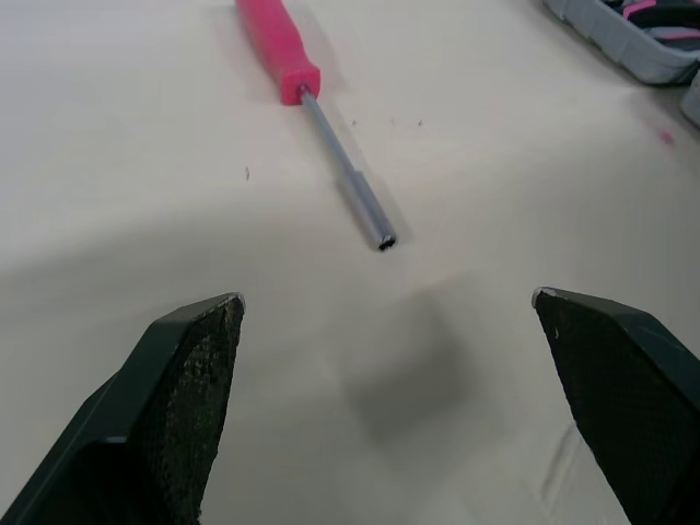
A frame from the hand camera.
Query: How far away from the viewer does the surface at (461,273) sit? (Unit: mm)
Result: 135
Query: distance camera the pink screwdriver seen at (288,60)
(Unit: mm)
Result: 170
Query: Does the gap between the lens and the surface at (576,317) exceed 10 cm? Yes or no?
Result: no
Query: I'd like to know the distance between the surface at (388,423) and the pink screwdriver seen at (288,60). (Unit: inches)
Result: 5.5
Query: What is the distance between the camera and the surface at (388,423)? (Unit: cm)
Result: 11.0
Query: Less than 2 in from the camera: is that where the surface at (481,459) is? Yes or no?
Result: no
